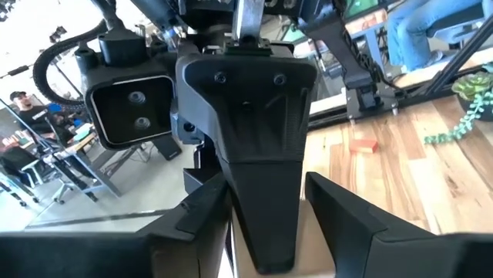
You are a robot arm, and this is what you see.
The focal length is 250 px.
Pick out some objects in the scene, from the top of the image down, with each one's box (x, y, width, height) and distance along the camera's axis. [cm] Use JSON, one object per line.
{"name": "black office chair", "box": [427, 3, 58, 46], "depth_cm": 162.6}
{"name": "green succulent plant", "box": [424, 64, 69, 80], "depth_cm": 47.8}
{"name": "red block", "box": [349, 139, 29, 14], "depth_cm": 61.2}
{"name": "black office chair", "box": [0, 147, 52, 41], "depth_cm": 402.9}

